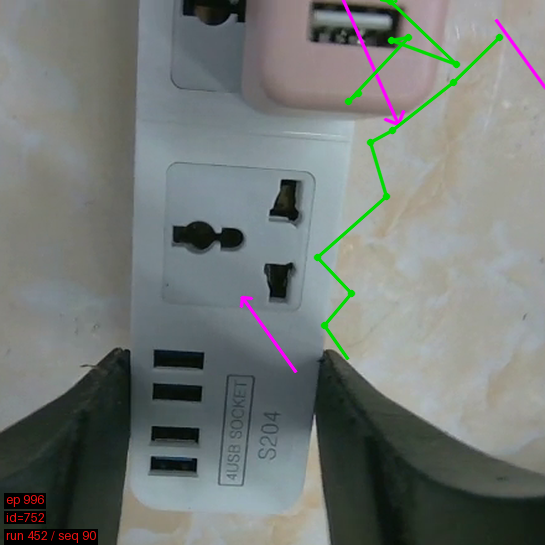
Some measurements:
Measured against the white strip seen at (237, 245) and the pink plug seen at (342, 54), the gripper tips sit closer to the white strip.
